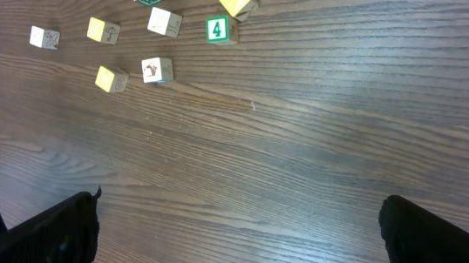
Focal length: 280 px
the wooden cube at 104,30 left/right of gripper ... Left.
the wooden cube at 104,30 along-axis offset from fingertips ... 345 mm.
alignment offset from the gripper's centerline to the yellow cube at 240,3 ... 9 mm left, 43 mm up.
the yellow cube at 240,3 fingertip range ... 276 mm.
